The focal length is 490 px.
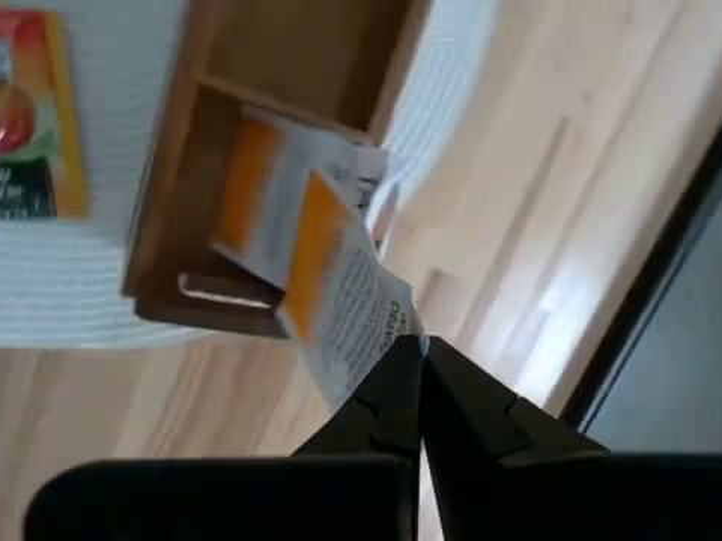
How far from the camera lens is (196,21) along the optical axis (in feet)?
0.513

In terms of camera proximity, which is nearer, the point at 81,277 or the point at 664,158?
the point at 81,277

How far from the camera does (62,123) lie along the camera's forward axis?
0.189 metres

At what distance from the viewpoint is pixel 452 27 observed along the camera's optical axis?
0.783 feet

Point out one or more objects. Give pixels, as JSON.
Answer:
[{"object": "box", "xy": [265, 89]}]

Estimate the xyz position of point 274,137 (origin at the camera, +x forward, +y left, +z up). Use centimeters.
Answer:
(19.6, 3.4, 5.3)

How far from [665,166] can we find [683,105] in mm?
41

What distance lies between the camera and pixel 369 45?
22.0cm

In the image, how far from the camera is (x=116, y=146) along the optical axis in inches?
7.93

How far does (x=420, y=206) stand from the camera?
0.271 metres

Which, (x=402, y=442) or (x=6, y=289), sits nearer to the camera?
(x=402, y=442)

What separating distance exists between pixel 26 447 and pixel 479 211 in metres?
0.263

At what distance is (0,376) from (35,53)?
0.138m

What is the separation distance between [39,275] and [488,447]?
0.213m

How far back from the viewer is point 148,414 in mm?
254

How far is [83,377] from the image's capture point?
234 millimetres

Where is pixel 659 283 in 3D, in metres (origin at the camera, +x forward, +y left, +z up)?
(0.362, -0.227, -0.010)

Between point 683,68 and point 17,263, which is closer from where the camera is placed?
point 17,263
